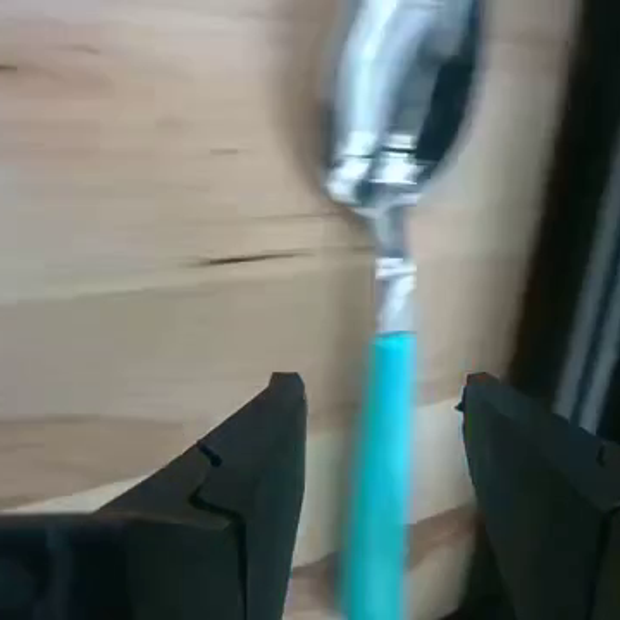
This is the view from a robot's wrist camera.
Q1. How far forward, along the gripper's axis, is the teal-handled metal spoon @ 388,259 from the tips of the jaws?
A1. 1.2 in

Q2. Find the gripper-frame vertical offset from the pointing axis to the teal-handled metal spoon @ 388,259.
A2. up: 0.8 in

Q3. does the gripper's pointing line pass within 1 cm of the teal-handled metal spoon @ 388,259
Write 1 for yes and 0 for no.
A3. 0

